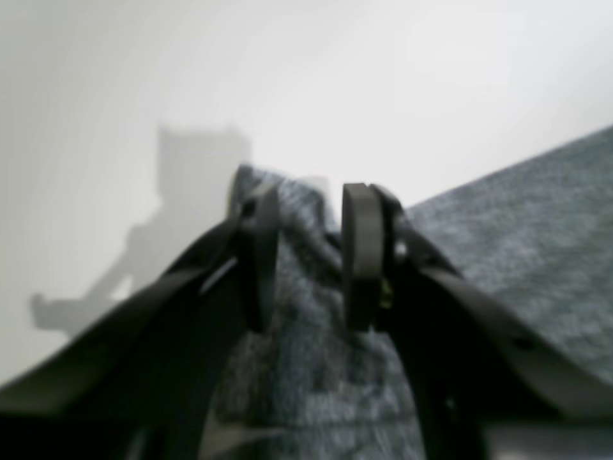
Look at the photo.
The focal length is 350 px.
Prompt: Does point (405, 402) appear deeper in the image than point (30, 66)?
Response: no

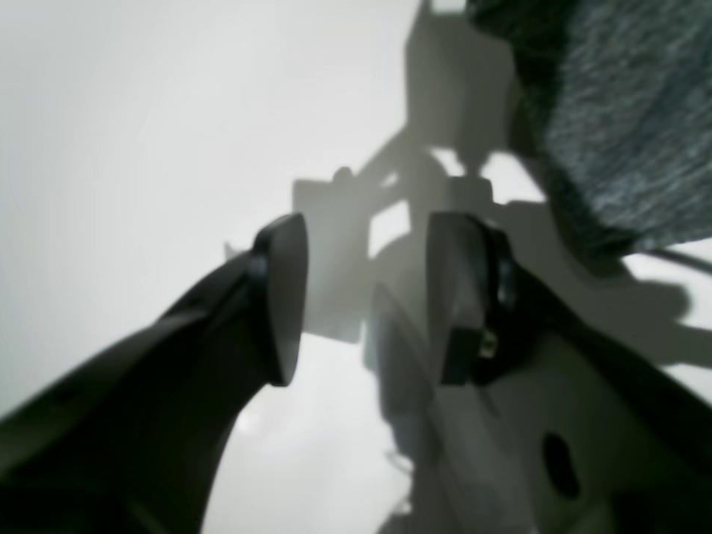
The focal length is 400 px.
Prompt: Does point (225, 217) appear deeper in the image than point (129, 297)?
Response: no

